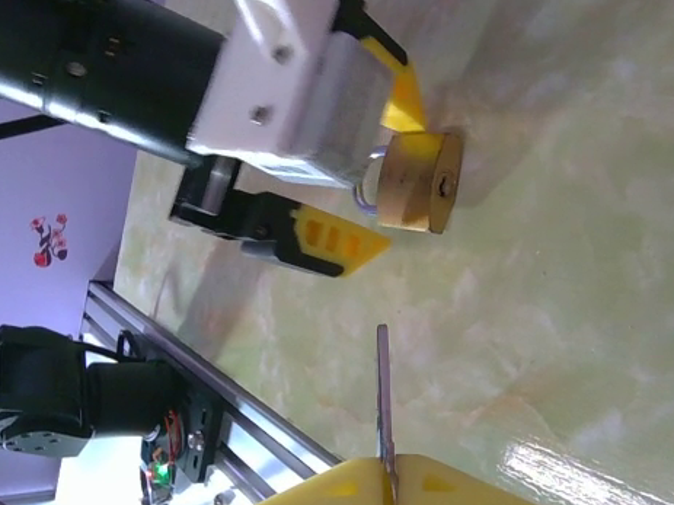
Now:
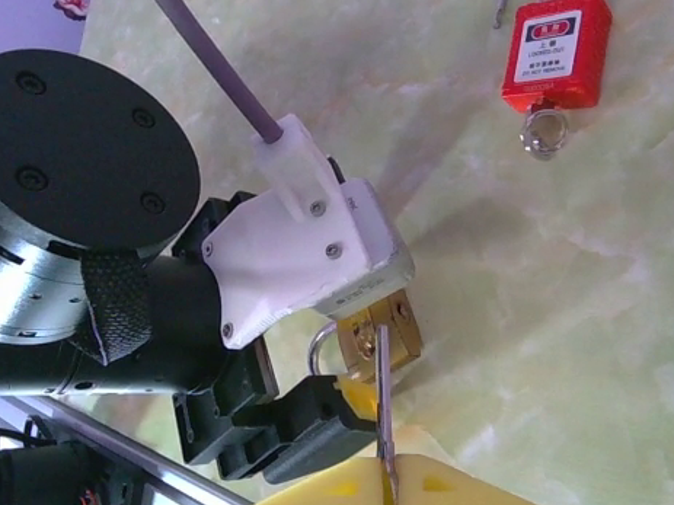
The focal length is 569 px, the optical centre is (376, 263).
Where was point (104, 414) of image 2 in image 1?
[190, 333]
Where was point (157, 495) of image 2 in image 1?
[235, 425]
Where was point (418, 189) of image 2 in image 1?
[544, 106]
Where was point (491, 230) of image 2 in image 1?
[640, 162]
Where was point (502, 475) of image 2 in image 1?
[628, 475]
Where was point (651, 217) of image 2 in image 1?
out of view
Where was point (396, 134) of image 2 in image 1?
[520, 35]
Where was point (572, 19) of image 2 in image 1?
out of view
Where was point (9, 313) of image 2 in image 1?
moved
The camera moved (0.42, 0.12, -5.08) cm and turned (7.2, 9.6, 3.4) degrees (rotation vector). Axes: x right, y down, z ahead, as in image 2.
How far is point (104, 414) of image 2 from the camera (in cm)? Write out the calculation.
Same point in image 1: (190, 333)
Lens distortion: small
With the camera's turn undone = (190, 333) rotated by (-7.2, -9.6, -3.4) degrees = (78, 431)
Shift in x = 78 − 104 = -26 px
Pixels from centre = 78 − 376 = -298 px
Depth = (focal length × move right − pixels from centre × move ahead) ÷ shift = (569 × 0.42 − (-298) × (-5.08)) ÷ (-26) = (238.98 − 1513.84) ÷ (-26) = -1274.86 ÷ (-26) = 49.0 cm
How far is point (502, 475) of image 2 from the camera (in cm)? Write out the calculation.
Same point in image 1: (628, 475)
Lens distortion: small
With the camera's turn undone = (628, 475) rotated by (-7.2, -9.6, -3.4) degrees = (545, 532)
Shift in y = 532 − 475 = 57 px
Pixels from centre = 532 − 263 = 269 px
Depth = (focal length × move down − pixels from centre × move ahead) ÷ shift = (569 × 0.12 − 269 × (-5.08)) ÷ 57 = (68.28 − (-1366.52)) ÷ 57 = 1434.8 ÷ 57 = 25.2 cm
